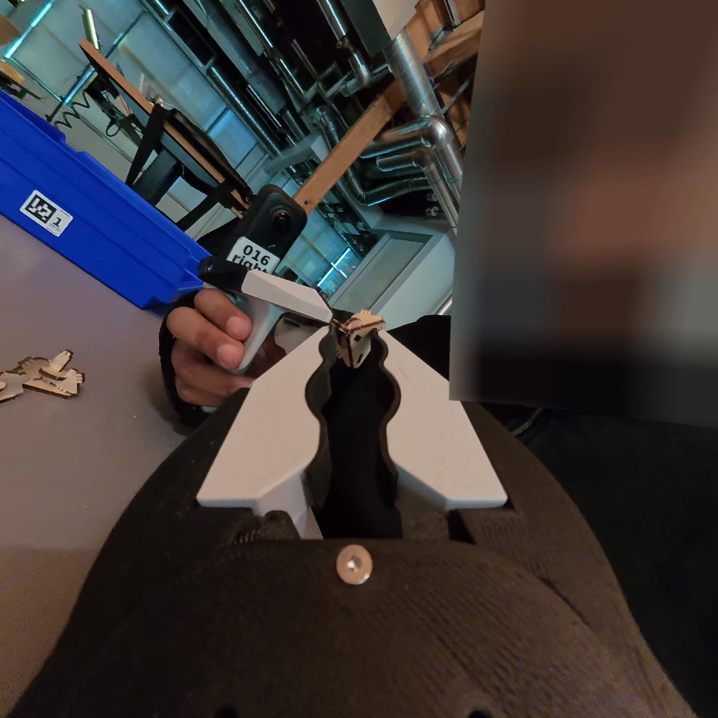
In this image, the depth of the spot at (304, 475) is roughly 3 in.
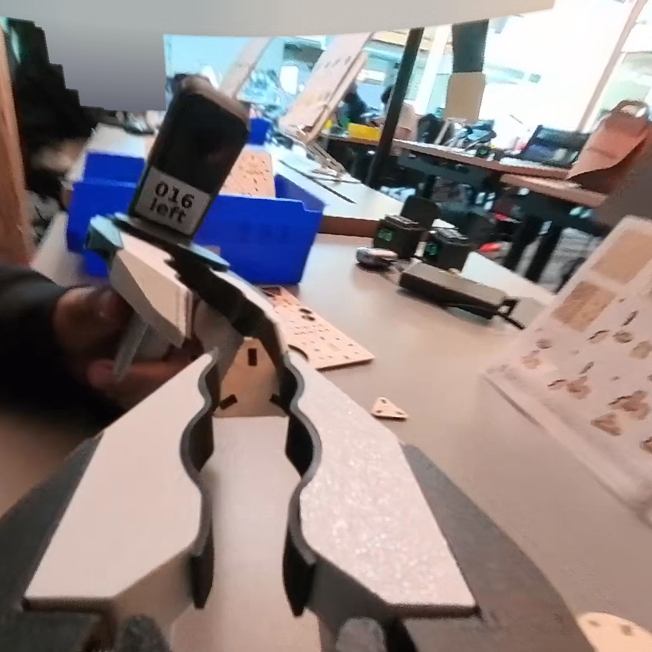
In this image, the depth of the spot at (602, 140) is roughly 86 in.
